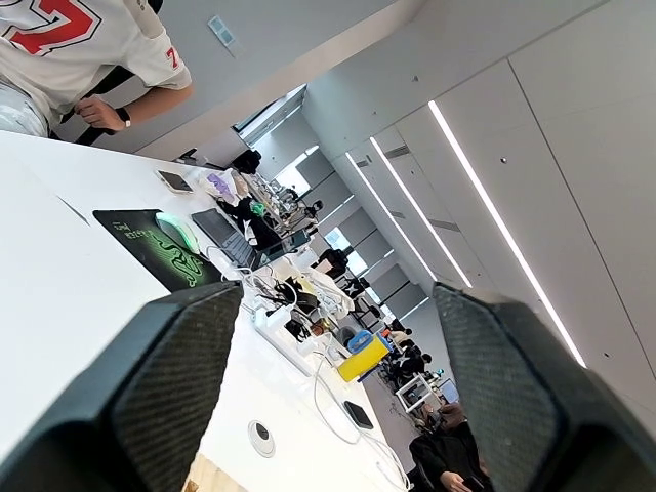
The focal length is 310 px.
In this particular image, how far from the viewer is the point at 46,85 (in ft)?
2.83

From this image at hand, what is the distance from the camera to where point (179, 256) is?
68.5cm

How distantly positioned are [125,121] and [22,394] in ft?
3.62

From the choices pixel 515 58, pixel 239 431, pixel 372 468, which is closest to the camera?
pixel 239 431

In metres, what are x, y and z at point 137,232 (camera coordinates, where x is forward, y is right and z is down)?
(0.604, -0.382, -0.072)

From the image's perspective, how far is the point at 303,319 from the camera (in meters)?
1.24

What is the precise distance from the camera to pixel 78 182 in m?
0.54

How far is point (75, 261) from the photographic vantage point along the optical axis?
0.40 m

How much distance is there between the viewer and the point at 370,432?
0.96 m

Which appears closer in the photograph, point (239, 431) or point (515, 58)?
point (239, 431)

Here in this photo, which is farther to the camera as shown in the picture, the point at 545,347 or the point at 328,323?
the point at 328,323

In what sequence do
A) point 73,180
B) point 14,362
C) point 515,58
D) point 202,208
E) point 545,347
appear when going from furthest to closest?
point 515,58
point 202,208
point 73,180
point 14,362
point 545,347

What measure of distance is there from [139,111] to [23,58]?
0.31 m

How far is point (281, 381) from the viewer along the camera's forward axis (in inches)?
26.69

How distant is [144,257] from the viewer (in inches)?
21.96

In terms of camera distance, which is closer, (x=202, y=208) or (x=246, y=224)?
(x=202, y=208)

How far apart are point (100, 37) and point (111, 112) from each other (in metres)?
0.22

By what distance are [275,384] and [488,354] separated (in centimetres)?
63.4

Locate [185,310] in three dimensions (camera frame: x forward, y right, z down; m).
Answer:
(0.068, -0.033, 0.009)

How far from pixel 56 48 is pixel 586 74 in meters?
2.62

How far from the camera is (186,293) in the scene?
7.6cm

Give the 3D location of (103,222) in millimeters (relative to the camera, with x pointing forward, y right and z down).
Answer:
(523, -390, -78)

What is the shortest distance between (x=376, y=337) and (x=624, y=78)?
6.884 ft
